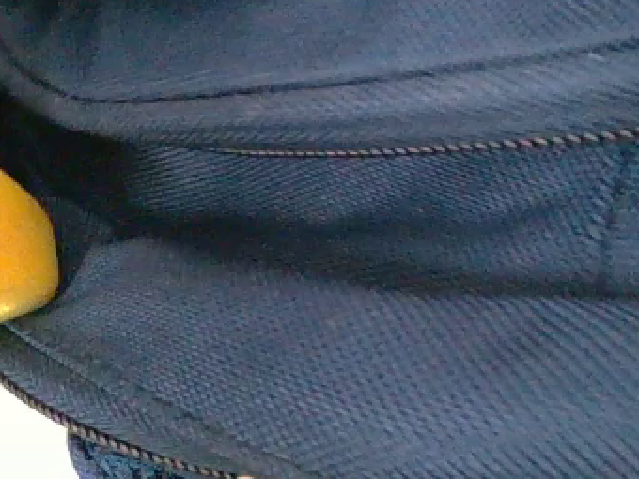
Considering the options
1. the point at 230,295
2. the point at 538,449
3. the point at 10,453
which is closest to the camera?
the point at 538,449

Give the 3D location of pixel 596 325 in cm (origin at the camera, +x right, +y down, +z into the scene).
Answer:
(2.5, 0.8, 6.5)

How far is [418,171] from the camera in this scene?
0.083m

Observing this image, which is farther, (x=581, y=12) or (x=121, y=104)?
(x=121, y=104)

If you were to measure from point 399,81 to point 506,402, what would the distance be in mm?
34

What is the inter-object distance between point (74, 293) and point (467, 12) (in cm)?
6.3

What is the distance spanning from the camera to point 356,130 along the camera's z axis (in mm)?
80

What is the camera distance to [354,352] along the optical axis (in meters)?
0.073

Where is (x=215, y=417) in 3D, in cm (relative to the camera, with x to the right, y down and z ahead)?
(-1.1, 1.9, 7.6)

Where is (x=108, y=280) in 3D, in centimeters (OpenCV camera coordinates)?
(-2.8, 0.6, 9.9)

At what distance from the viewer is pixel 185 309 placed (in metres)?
0.087

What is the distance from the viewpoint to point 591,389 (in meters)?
0.062

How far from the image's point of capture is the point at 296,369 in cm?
7.5

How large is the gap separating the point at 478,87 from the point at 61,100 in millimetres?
58

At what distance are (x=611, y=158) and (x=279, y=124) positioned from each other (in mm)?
36

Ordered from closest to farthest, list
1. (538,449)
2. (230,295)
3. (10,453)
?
(538,449)
(230,295)
(10,453)

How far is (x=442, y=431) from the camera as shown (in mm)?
65

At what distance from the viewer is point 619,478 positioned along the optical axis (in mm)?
59

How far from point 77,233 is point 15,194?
0.011 m

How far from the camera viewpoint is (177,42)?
9.4 cm

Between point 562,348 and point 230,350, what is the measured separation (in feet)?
0.115

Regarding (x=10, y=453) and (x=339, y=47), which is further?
(x=10, y=453)

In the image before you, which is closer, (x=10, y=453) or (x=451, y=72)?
(x=451, y=72)
